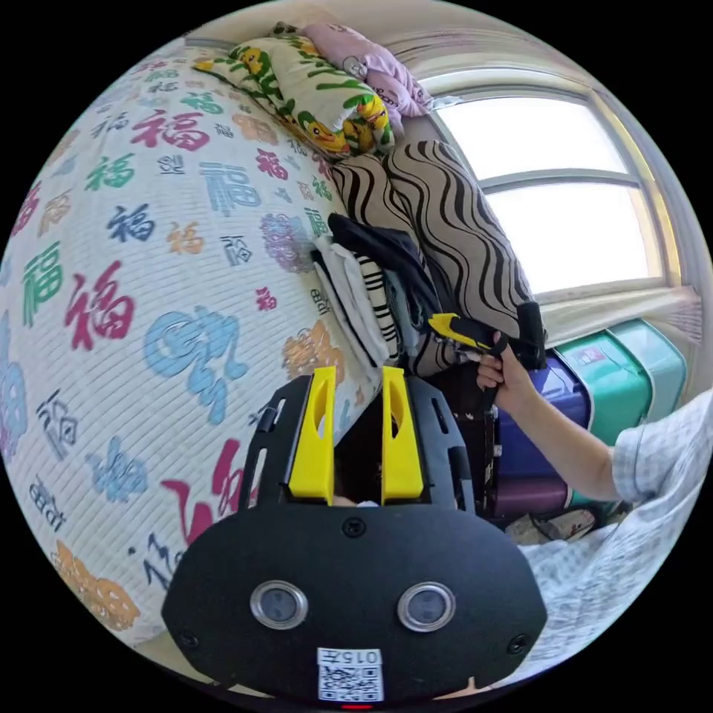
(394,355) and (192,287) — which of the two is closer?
(192,287)

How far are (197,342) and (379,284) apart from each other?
42.3cm

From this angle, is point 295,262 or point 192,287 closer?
point 192,287

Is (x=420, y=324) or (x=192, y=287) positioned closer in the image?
(x=192, y=287)

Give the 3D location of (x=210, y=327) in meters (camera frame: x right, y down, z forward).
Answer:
(-0.221, -0.056, 0.264)

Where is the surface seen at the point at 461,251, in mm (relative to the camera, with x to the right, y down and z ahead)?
(398, -434, 678)

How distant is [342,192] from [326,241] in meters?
0.496

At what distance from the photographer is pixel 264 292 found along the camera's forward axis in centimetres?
35.9

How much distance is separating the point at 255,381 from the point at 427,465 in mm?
319

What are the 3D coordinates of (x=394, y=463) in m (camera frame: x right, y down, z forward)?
(0.013, 0.036, 0.070)

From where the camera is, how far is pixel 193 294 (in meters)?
0.241

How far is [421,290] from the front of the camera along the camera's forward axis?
1.703 ft

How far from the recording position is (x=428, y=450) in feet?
0.242

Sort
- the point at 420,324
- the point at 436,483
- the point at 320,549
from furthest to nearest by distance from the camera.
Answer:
the point at 420,324 → the point at 436,483 → the point at 320,549

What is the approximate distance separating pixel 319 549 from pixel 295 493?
0.024 metres

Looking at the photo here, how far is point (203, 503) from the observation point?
199 mm

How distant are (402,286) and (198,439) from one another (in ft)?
1.769

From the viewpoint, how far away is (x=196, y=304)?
9.64 inches

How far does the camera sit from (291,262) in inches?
16.93

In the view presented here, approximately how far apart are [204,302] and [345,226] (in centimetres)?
35.6

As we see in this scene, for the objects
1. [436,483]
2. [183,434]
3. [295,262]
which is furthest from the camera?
[295,262]

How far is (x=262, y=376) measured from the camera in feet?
1.096

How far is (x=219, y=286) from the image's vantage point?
0.280 metres
